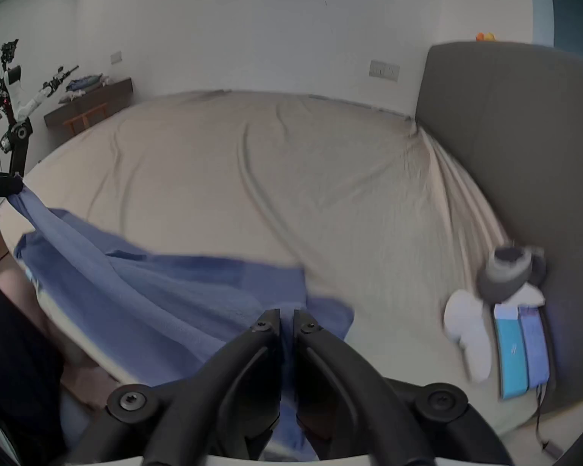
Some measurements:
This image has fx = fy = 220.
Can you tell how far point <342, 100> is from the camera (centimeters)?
Approx. 114.0cm
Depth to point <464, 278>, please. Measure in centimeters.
Approx. 28.3cm
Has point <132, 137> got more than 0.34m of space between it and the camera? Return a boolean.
True
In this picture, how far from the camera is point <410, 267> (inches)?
Approx. 11.8in
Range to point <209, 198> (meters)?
Approx. 0.390m
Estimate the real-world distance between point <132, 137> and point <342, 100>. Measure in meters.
Approx. 1.163m
